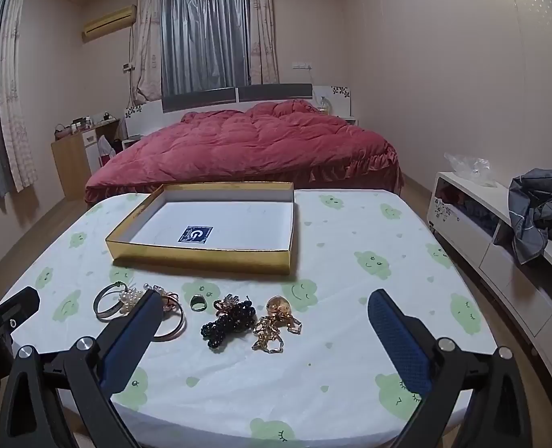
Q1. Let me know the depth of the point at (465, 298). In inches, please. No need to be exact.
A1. Approx. 10 in

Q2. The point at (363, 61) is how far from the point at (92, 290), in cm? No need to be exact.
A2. Approx. 299 cm

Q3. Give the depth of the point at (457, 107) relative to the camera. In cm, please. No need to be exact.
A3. Approx. 118 cm

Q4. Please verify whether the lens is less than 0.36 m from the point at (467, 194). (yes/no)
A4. No

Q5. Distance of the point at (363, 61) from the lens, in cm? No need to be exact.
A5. Approx. 221 cm

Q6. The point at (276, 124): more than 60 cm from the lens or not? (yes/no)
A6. Yes

